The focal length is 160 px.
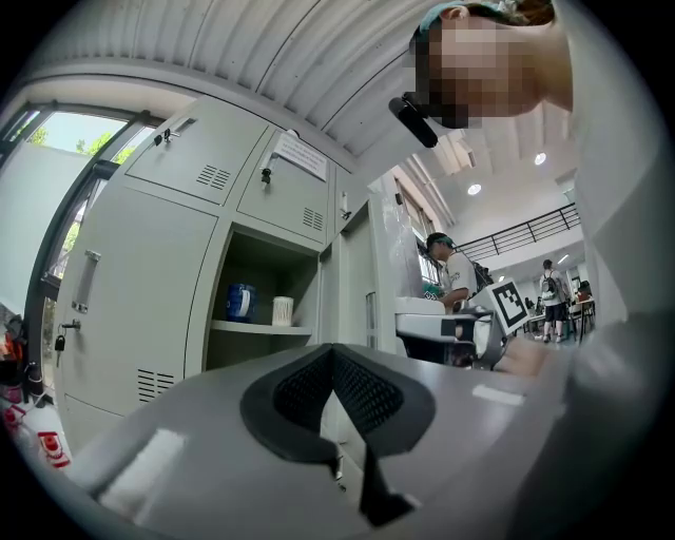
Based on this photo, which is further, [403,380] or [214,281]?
[214,281]

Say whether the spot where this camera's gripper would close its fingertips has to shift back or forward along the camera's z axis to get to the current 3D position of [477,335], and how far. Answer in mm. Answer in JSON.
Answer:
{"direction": "forward", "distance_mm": 27}

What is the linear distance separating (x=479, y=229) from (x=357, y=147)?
638.4 cm

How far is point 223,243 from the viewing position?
0.939 ft

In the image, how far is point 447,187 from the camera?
4604 millimetres

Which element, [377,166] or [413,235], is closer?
[413,235]

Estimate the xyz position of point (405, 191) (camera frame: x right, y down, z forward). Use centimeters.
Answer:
(223.9, -241.9, 452.7)

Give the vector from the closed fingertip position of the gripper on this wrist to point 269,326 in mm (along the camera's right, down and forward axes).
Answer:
(-146, 71, 200)

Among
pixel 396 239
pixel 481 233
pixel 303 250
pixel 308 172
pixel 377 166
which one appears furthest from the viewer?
pixel 481 233

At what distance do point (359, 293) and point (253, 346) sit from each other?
56.8 centimetres

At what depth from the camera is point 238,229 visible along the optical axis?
1.078 ft

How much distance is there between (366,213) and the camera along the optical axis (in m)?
0.268

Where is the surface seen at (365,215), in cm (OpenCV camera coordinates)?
(5.4, -9.2, 27.3)

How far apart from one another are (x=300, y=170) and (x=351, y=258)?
15.77 inches

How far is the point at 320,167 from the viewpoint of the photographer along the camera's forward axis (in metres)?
0.564

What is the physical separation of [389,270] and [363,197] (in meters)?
0.612

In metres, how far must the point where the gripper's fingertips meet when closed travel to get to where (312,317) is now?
0.327

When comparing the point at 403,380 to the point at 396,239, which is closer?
the point at 403,380

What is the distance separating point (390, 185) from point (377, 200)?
9.311ft

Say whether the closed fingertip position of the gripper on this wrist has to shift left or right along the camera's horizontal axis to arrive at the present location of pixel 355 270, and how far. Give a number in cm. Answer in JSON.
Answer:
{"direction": "right", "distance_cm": 2.9}

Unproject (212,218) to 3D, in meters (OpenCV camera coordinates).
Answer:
(-0.259, -0.103, 0.281)

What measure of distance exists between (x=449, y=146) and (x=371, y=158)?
4181mm

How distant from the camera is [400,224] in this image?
3.184ft

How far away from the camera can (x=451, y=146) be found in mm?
3303

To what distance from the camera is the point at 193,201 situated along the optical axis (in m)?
0.258

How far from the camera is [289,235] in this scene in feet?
1.305

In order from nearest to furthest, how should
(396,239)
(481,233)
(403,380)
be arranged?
(403,380) → (396,239) → (481,233)
